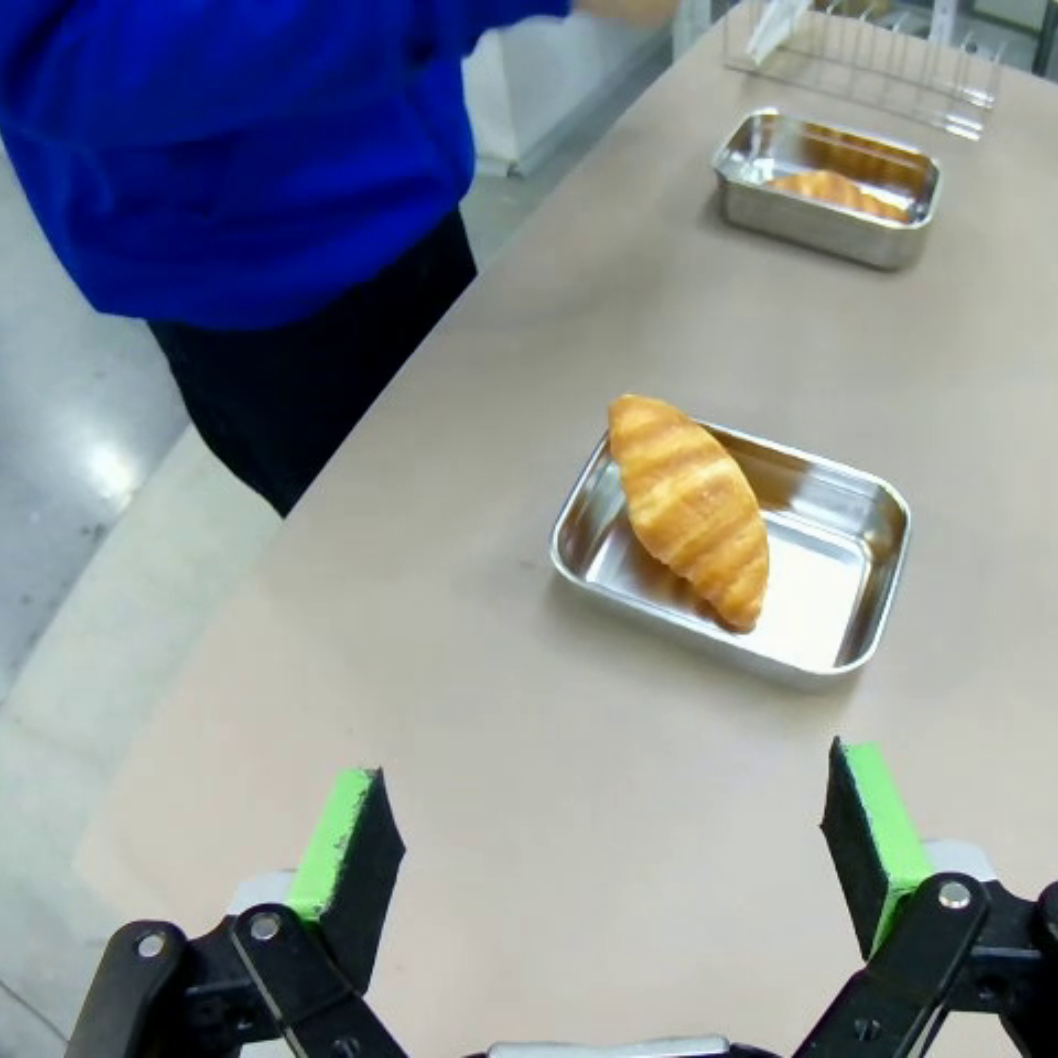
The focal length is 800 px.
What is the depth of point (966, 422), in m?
0.523
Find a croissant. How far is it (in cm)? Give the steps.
Pixel: (695, 519)
Edge pixels: (612, 425), (766, 580)
Span in the image = sqrt((766 - 612)**2 + (580 - 425)**2) = 218 px
Physical span ~ 12.3 cm
Distance = focal length * physical span / span in the image = 800 * 12.3 / 218 = 45.1 cm
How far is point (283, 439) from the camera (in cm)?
65.6
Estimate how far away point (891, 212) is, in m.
0.603
